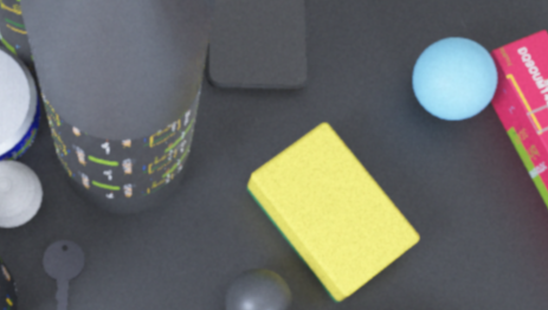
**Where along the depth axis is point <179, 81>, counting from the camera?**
44.2 cm

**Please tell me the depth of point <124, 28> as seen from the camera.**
39.6 cm

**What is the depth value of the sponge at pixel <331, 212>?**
62.2 cm

